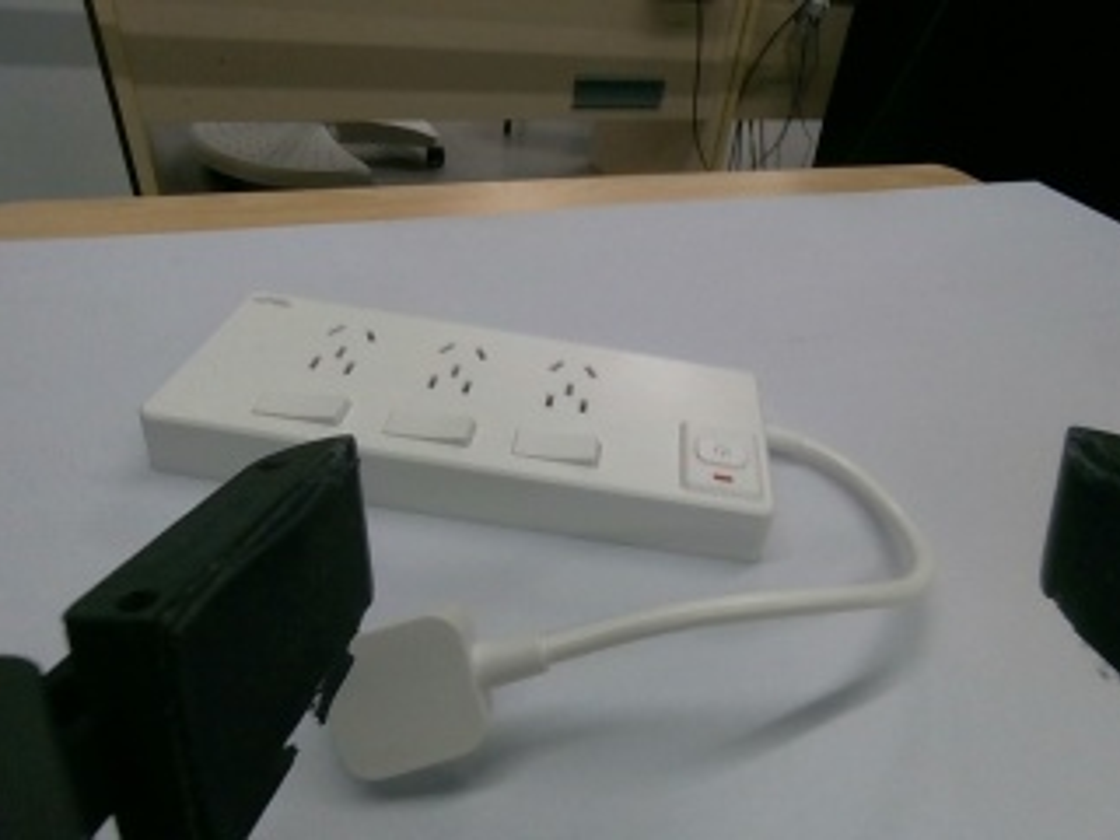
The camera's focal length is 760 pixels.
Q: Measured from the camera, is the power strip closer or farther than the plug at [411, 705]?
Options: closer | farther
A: farther
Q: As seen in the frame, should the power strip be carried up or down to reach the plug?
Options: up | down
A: down
